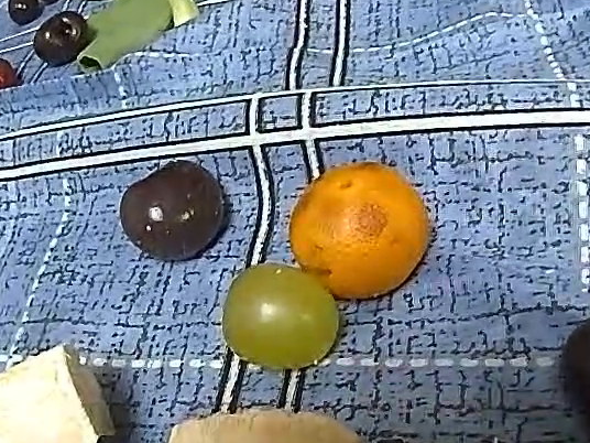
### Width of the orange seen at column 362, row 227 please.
0.031 meters

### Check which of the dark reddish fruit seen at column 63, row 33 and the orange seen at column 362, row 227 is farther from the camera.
the dark reddish fruit

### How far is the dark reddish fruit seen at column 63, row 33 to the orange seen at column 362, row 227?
0.212 meters

